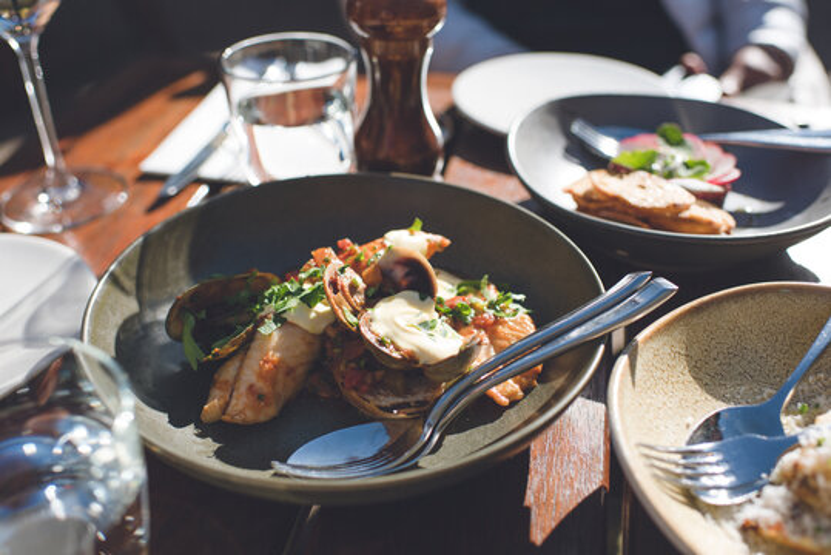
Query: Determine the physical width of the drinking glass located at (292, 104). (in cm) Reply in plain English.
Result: About 7.9 cm, judging by the image.
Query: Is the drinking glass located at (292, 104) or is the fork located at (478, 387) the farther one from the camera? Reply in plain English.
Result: It would be the drinking glass.
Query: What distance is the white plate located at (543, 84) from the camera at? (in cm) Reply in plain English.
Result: The camera is 74.3 cm from the white plate located at (543, 84).
